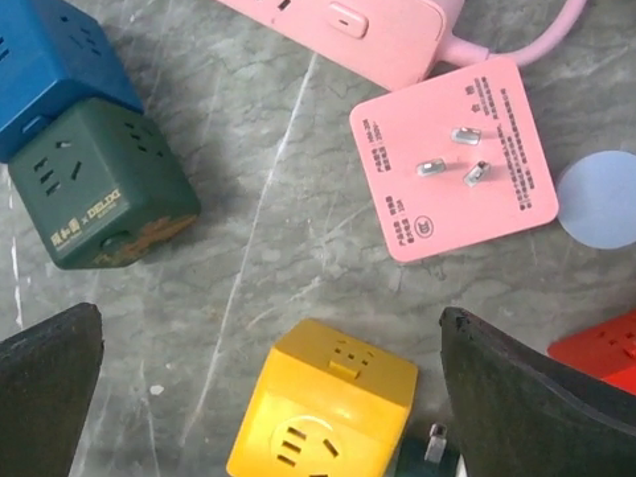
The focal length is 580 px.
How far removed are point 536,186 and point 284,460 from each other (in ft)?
0.459

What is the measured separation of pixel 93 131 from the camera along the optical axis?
0.236 meters

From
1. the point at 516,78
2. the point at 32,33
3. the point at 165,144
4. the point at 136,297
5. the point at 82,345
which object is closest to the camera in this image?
the point at 82,345

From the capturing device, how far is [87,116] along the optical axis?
0.779 ft

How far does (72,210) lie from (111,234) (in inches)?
0.76

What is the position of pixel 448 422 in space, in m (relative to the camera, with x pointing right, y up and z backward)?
(0.060, -0.085, -0.268)

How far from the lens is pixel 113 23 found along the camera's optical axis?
0.292 meters

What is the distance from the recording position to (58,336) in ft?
0.385

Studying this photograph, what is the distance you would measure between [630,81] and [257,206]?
0.172 metres

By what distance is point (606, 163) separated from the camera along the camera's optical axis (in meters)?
0.214

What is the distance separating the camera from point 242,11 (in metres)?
0.257

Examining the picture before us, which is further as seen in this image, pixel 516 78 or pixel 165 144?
pixel 165 144

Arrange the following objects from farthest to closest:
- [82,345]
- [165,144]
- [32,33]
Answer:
[165,144]
[32,33]
[82,345]

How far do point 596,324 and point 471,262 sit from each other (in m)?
0.059

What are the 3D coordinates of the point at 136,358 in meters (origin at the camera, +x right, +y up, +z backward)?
(-0.098, -0.065, -0.305)

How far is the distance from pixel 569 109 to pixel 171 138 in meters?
0.187

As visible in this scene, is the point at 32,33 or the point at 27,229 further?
the point at 27,229

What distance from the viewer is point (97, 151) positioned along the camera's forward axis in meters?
0.234

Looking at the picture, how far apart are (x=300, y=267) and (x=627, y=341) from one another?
0.463 feet

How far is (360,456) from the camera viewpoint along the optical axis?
0.721 feet

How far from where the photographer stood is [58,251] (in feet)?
0.785

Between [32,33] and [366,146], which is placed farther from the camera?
[32,33]

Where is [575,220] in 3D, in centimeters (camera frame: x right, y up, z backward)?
(9.6, 0.7, -21.9)
